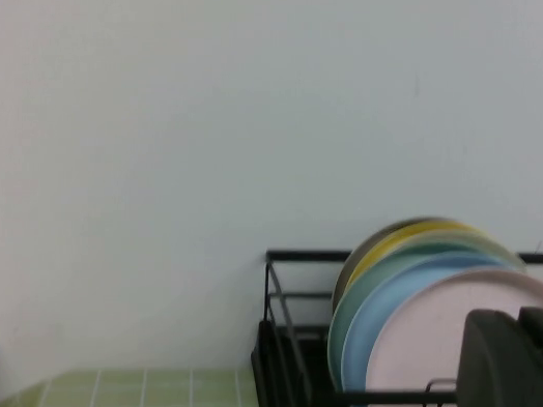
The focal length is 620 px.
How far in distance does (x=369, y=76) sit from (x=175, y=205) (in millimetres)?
242

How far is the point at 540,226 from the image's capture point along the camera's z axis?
0.721m

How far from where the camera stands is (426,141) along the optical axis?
67.2 cm

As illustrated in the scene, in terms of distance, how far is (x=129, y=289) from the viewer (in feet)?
2.229

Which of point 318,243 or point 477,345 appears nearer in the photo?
point 477,345

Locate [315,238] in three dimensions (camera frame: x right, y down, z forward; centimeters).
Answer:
(4.9, 3.9, 68.9)

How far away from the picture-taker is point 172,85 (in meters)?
0.618

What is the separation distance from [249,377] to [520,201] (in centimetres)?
36.5

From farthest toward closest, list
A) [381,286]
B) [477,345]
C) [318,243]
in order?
[318,243], [381,286], [477,345]

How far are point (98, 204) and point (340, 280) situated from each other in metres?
0.260

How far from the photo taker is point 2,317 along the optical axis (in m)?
0.667

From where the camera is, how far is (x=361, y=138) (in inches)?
26.01

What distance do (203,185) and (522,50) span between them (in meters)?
0.360

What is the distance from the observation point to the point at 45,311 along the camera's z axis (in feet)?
2.207

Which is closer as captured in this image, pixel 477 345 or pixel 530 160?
pixel 477 345

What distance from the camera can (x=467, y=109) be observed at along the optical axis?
666 millimetres

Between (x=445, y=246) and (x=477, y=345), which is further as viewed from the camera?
(x=445, y=246)

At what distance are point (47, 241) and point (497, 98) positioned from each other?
0.495 metres

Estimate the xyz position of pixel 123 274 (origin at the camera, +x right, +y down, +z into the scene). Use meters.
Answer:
(-0.159, 0.077, 0.673)

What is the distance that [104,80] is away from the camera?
0.608m

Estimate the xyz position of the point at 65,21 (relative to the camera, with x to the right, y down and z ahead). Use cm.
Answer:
(-19.3, -17.2, 58.8)

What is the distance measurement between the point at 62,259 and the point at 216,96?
23.5 centimetres

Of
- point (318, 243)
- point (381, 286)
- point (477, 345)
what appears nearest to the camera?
point (477, 345)
